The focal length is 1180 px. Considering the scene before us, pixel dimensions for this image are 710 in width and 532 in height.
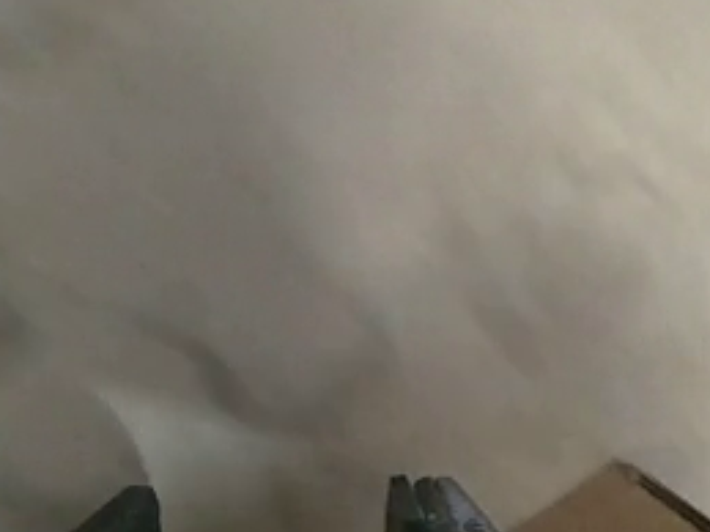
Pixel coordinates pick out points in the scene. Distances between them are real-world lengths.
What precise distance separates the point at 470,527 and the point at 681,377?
0.069 metres

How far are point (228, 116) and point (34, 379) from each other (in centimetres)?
3.9

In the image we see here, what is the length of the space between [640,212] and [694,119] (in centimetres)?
1.5

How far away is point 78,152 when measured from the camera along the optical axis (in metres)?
0.132

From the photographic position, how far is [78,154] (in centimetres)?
13.2

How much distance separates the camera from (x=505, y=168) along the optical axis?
154 mm

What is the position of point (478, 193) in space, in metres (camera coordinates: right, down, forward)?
(0.016, -0.009, 0.153)

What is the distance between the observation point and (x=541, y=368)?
0.546 ft

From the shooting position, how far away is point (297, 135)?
0.141 m

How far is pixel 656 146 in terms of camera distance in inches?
6.35

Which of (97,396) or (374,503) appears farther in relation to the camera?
(374,503)

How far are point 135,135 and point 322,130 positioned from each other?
0.074ft

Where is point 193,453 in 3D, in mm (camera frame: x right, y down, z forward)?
(-21, 24, 150)

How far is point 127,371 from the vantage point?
0.143 metres

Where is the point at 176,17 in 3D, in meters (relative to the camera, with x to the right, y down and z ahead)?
(-0.020, -0.027, 0.131)

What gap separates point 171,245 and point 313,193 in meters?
0.019

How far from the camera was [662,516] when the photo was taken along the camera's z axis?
164 mm

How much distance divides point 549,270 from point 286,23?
51 mm

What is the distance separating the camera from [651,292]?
0.169 metres
